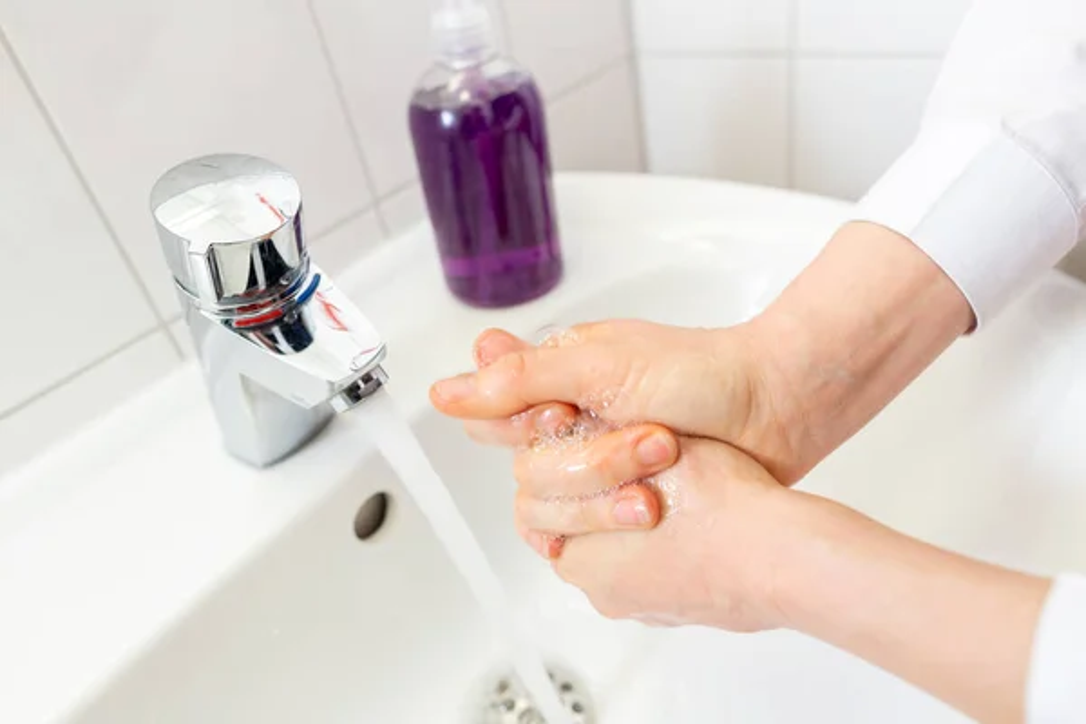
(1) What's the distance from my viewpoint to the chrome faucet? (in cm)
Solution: It's about 50.4cm away.
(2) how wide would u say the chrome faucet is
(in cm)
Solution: About 5.8cm across.
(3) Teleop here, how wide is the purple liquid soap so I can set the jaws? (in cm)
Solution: I'd say 6.6cm.
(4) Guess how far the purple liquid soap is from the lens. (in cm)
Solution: That's 66.2cm.
